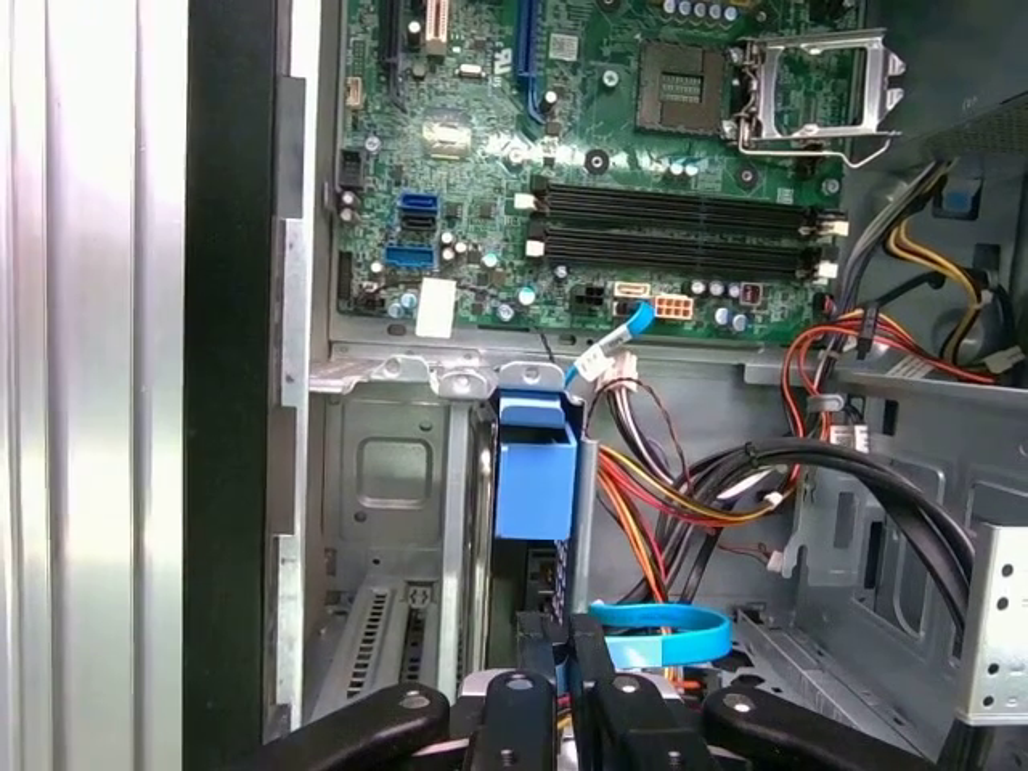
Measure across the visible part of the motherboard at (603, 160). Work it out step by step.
Actual span: about 24.1 cm
Edge pixels: (340, 147), (840, 173)
Apparent span = sqrt((840 - 340)^2 + (173 - 147)^2) = 501 px
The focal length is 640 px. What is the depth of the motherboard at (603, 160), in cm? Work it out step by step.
Distance = focal length * actual span / apparent span = 640 * 24.1 / 501 = 30.8 cm
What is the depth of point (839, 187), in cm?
31.0
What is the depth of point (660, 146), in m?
0.30
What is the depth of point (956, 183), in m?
0.33
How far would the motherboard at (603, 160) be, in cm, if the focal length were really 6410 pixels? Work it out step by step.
Distance = focal length * actual span / apparent span = 6410 * 24.1 / 501 = 308.3 cm
